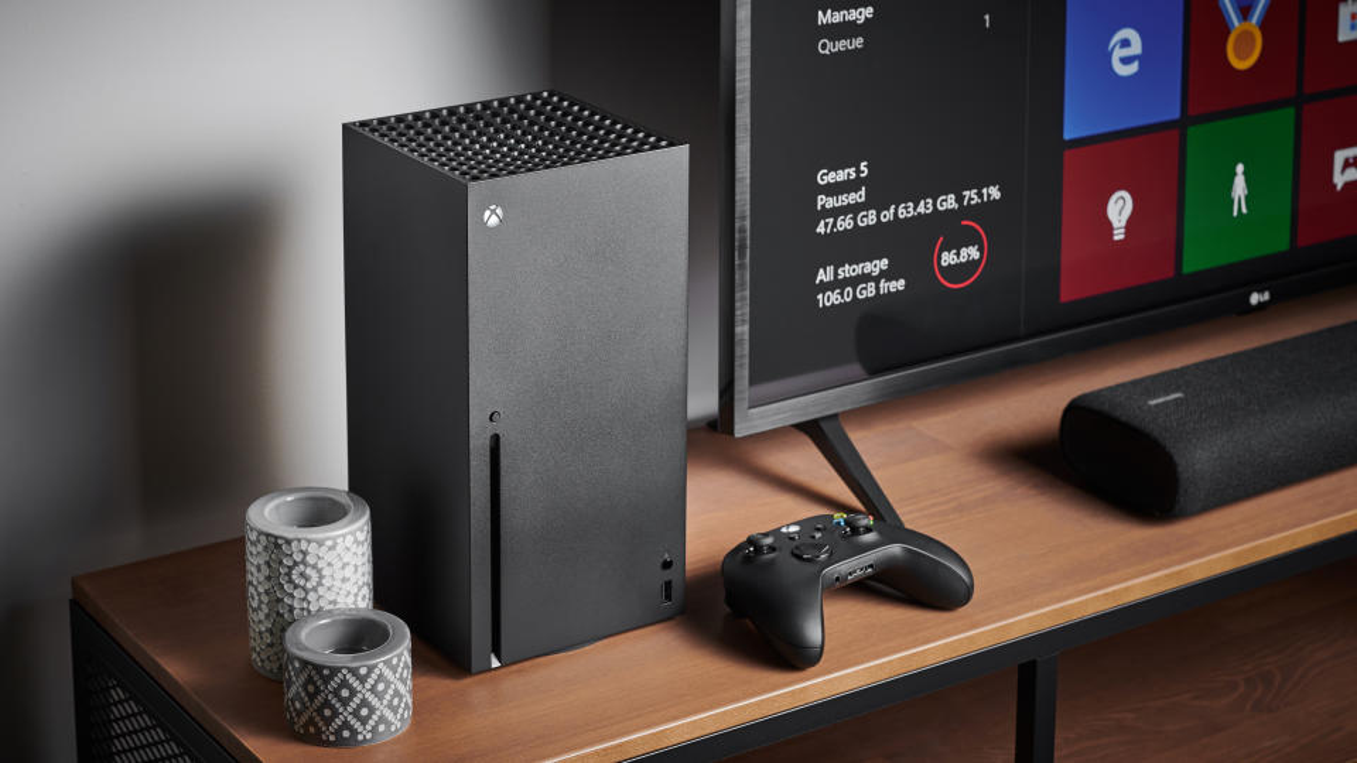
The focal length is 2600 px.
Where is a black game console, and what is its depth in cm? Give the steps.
Pixel: (518, 372)
Edges: (501, 101), (530, 656)
Span in pixels = √((530 - 501)² + (656 - 101)²) = 556 px
Real span ≈ 30.9 cm
Distance from the camera = focal length × real span / span in pixels = 2600 × 30.9 / 556 = 144.5 cm
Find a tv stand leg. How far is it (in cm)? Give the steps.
Pixel: (850, 465)
Edges: (813, 418), (896, 526)
Span in pixels = √((896 - 813)² + (526 - 418)²) = 136 px
Real span ≈ 8.7 cm
Distance from the camera = focal length × real span / span in pixels = 2600 × 8.7 / 136 = 166.3 cm
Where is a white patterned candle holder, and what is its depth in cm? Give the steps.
Pixel: (303, 564)
Edges: (255, 669), (338, 491)
Span in pixels = √((338 - 255)² + (669 - 491)²) = 196 px
Real span ≈ 10.8 cm
Distance from the camera = focal length × real span / span in pixels = 2600 × 10.8 / 196 = 143.3 cm
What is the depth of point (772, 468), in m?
1.724
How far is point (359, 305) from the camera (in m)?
1.487
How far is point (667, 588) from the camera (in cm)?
151.8
